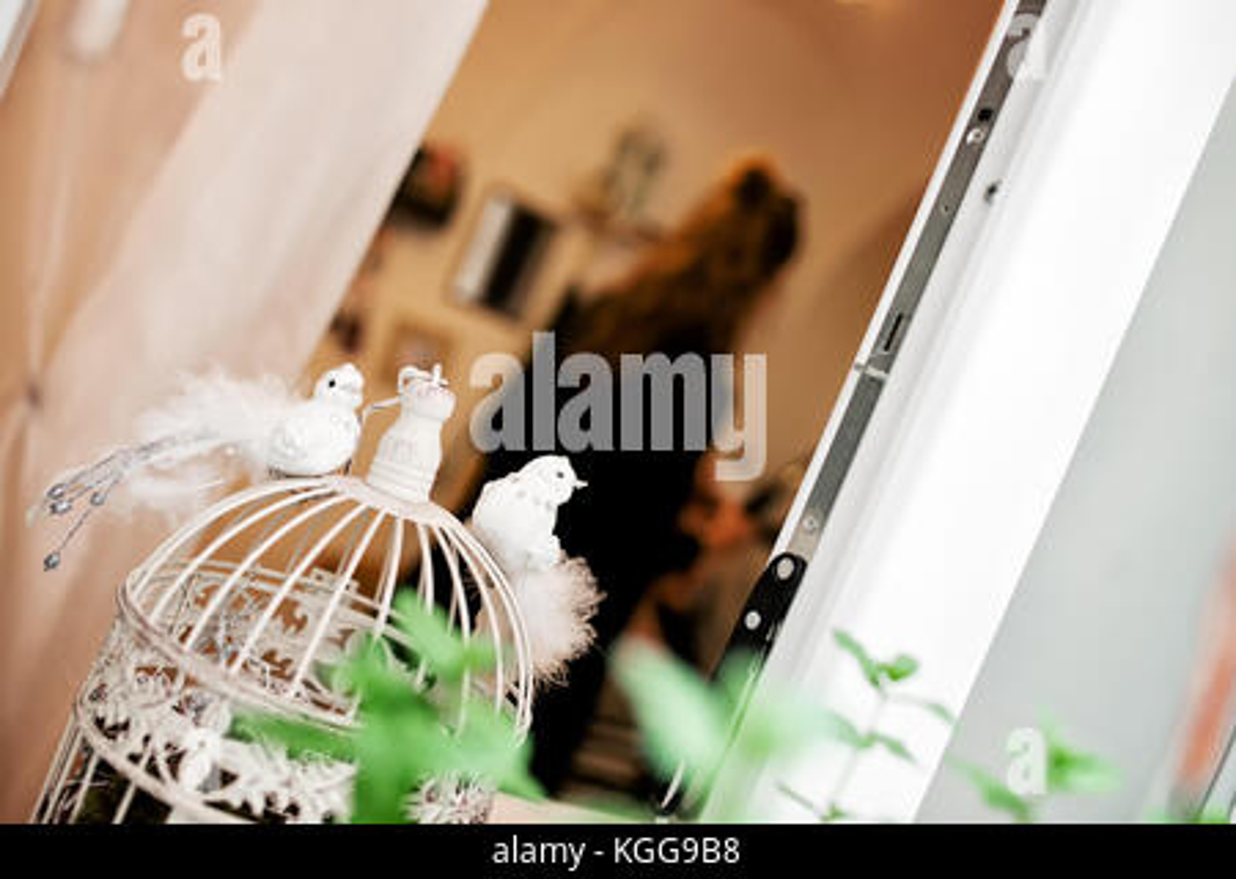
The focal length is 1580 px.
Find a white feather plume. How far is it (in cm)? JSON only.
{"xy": [207, 438], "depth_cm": 71.8}
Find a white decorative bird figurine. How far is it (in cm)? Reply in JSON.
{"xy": [215, 443], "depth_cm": 71.5}
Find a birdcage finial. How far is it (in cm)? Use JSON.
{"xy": [413, 435], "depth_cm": 71.1}
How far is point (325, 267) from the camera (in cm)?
86.9
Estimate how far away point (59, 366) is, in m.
0.830
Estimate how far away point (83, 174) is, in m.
0.839
